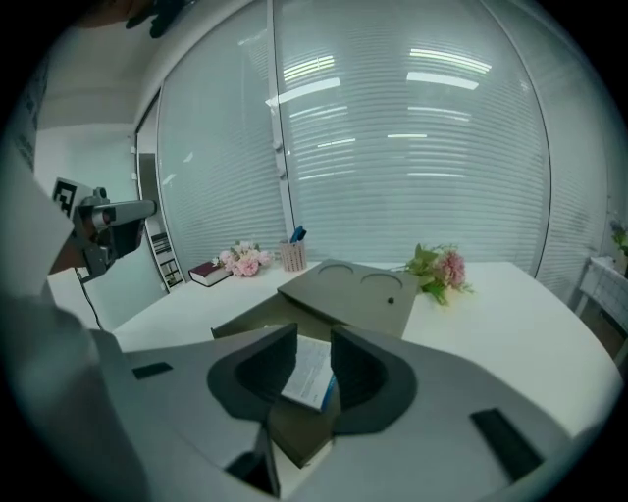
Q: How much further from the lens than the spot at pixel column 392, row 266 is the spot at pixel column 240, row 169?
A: 8.0 cm more distance.
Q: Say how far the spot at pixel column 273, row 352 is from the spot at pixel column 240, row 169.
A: Roughly 67.0 cm.
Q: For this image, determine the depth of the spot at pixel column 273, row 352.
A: Around 7.4 cm.
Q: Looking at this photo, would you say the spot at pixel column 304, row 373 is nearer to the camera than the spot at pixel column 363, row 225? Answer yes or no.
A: yes
